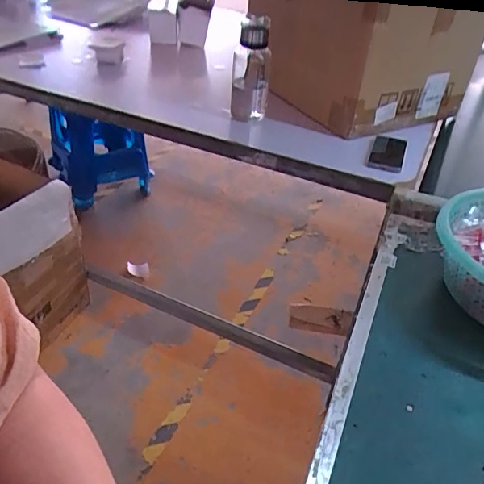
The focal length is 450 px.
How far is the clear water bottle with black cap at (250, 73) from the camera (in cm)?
104.5
